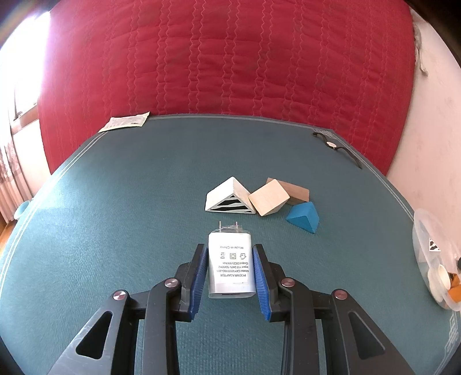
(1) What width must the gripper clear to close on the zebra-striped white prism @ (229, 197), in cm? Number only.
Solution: 4.9
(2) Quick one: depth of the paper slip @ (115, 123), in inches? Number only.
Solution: 16.2
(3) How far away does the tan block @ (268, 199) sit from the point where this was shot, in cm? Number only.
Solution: 19.7
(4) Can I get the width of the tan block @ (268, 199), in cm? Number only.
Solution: 3.9
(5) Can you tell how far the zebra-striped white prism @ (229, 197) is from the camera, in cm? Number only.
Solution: 18.5
